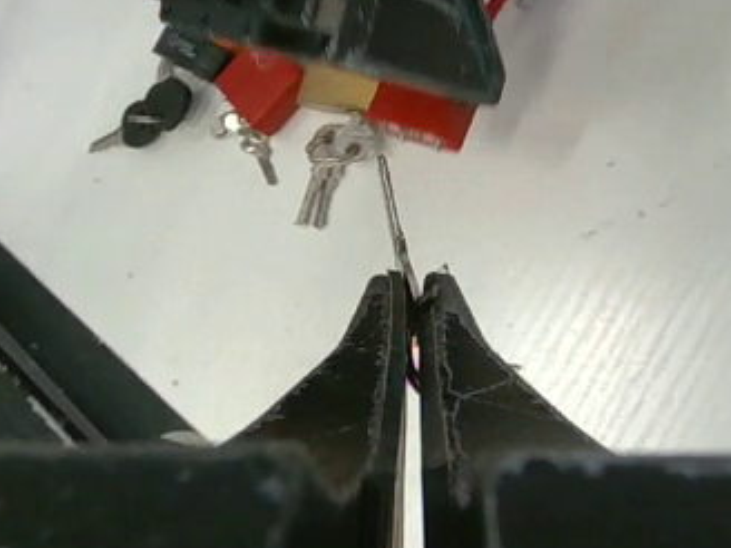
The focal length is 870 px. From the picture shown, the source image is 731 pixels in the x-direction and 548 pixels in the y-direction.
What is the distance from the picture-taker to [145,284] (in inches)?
16.04

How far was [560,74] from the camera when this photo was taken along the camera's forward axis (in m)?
0.303

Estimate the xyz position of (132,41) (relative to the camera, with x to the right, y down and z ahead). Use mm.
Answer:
(-118, -119, 442)

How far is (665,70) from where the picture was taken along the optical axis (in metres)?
0.281

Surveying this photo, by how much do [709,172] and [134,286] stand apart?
262 millimetres

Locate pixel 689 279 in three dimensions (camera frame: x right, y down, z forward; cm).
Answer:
(10.2, 0.2, 26.7)

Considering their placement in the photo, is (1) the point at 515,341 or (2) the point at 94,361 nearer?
(1) the point at 515,341

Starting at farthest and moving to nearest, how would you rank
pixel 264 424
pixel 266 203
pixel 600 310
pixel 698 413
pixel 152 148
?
pixel 152 148, pixel 266 203, pixel 600 310, pixel 698 413, pixel 264 424

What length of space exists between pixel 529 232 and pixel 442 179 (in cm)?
4.2

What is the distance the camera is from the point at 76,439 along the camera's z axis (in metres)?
0.416

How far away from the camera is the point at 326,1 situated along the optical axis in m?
0.195

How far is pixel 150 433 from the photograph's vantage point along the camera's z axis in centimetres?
39.9

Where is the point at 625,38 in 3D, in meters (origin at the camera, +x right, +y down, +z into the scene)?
(0.090, -0.082, 0.291)

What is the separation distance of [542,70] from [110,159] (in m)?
0.230

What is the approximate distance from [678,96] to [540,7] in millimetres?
65

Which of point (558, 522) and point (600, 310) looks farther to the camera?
point (600, 310)

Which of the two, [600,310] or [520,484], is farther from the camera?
[600,310]

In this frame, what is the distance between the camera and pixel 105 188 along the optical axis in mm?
435

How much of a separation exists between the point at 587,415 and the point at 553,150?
0.091m

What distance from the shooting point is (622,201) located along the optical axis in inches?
11.17

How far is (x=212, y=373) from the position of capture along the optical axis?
375 mm

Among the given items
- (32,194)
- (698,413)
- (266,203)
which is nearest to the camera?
(698,413)

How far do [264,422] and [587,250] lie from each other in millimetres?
218
